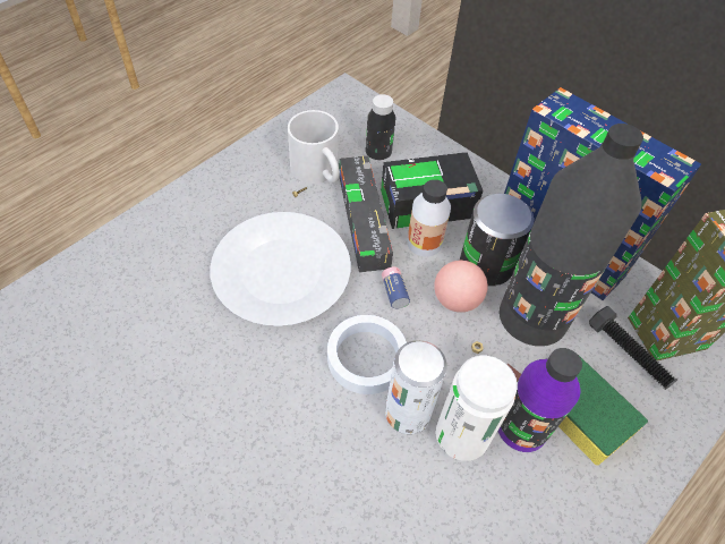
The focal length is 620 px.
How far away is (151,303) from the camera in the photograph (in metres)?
0.816

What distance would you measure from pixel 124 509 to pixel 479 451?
392mm

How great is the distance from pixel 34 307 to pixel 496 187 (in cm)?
68.1

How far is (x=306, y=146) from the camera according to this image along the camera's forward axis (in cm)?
89.3

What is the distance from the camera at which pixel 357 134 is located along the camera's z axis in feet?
3.349

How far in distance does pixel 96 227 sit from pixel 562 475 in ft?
4.981

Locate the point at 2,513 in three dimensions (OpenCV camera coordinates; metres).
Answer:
(-0.390, 0.263, 0.652)

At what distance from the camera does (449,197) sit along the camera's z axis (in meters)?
0.875

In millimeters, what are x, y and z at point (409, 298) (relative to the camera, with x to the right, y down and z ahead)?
(60, 34, 816)

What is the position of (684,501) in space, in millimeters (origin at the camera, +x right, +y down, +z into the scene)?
(701, 501, 1419)

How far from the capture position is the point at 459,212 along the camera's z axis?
0.906m

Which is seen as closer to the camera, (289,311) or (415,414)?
(415,414)

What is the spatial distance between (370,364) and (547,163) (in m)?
0.326

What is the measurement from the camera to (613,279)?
2.667 feet

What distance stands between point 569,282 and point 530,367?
0.109m

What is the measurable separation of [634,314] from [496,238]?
21.0 centimetres

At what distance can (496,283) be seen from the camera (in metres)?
0.848

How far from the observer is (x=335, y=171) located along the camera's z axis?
89.7cm

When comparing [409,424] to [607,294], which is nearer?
[409,424]

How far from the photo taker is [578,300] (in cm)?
72.6
